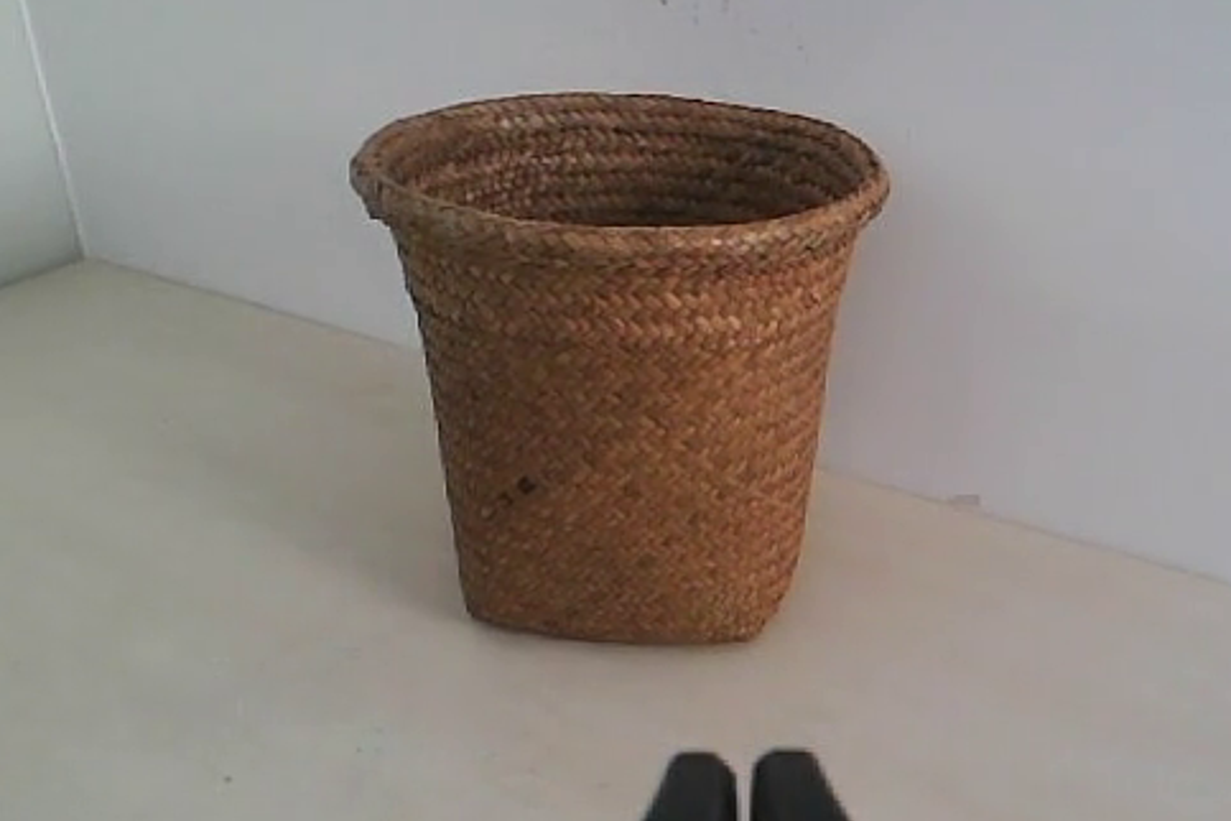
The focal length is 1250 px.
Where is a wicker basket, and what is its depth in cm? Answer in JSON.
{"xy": [625, 263], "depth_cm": 52.1}
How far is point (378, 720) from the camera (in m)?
0.610
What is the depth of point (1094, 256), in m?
0.674
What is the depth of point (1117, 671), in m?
0.662
